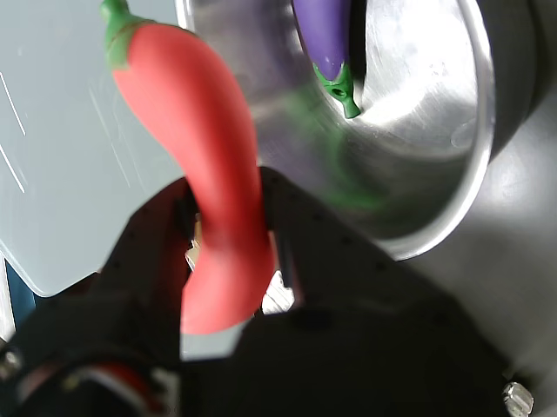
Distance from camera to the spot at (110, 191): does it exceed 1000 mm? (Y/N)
N
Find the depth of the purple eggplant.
223 mm
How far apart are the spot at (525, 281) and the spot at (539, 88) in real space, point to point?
137 mm
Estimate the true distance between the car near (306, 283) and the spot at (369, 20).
no car in this image
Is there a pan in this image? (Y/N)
Y
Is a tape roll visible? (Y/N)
N
